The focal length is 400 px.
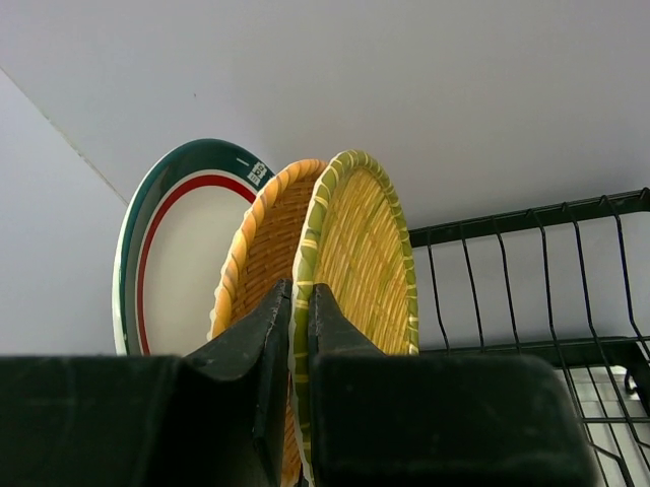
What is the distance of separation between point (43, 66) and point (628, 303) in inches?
18.17

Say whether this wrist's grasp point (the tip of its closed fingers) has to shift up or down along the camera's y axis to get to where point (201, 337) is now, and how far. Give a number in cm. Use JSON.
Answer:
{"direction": "down", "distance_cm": 3.0}

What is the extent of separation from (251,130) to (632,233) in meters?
0.281

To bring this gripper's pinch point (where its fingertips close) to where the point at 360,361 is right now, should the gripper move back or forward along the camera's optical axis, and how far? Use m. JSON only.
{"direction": "back", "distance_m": 0.116}

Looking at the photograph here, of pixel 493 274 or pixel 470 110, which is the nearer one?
pixel 470 110

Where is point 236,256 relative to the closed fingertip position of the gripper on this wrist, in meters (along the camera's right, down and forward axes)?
(-0.026, -0.013, 0.005)

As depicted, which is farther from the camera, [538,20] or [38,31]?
[38,31]

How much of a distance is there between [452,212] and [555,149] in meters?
0.077

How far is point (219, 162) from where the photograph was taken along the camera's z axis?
0.753 ft

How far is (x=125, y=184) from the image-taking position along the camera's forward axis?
304 mm

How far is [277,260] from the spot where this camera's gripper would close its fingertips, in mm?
34

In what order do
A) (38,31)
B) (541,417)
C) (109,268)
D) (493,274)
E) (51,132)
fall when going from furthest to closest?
1. (493,274)
2. (109,268)
3. (51,132)
4. (38,31)
5. (541,417)

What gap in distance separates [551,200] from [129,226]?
0.872 ft

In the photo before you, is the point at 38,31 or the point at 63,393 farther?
the point at 38,31

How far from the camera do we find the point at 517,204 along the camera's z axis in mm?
281

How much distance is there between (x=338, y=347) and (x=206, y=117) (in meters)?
0.218

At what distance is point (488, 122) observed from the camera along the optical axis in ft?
0.791

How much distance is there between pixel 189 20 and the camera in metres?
0.219

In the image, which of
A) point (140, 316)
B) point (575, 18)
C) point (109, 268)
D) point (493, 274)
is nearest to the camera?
point (140, 316)

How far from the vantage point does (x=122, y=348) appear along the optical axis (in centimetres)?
14.4

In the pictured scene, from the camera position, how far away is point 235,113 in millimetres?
255

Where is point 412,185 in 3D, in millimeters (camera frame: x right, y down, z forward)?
(67, -44, 282)

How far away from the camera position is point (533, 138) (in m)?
0.244

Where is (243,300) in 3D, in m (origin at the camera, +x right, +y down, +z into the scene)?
(-0.030, 0.022, 0.161)

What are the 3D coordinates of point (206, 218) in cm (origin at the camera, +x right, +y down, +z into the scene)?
(-6.3, -1.6, 22.5)

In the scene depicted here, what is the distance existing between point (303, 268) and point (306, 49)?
150mm

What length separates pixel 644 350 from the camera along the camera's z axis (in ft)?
1.176
